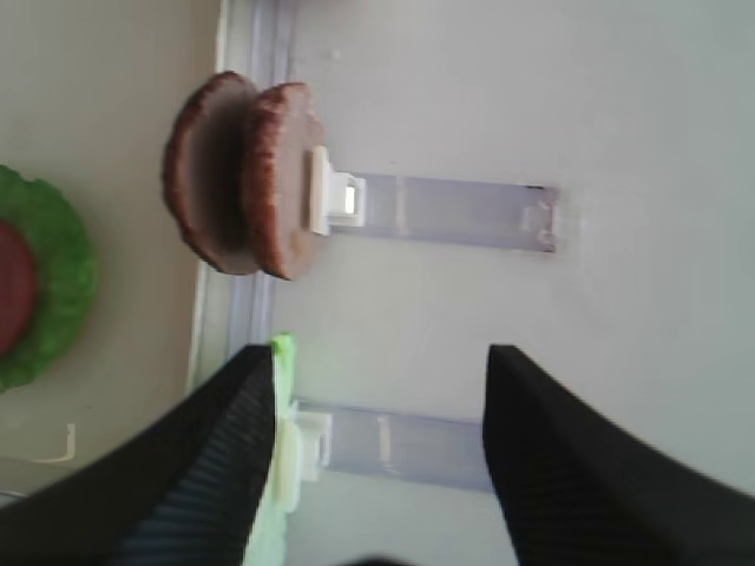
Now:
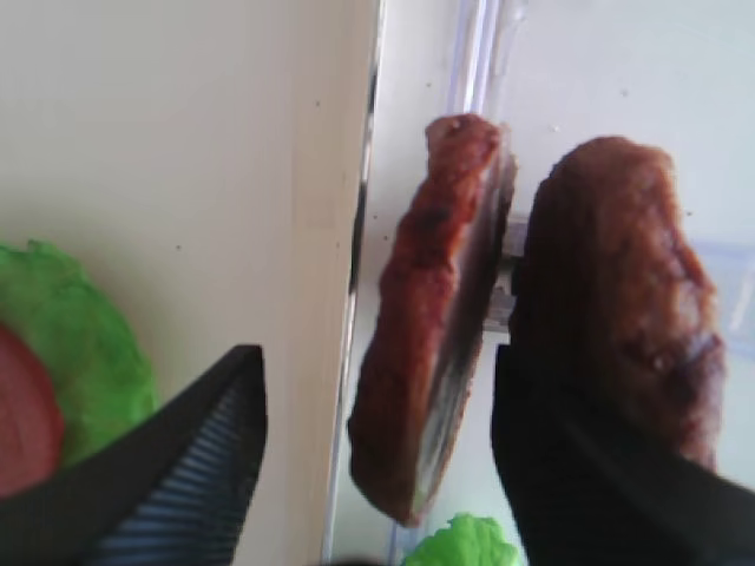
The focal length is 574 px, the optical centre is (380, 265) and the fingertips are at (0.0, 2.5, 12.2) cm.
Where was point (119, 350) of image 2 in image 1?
[76, 239]
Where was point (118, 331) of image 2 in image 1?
[77, 228]
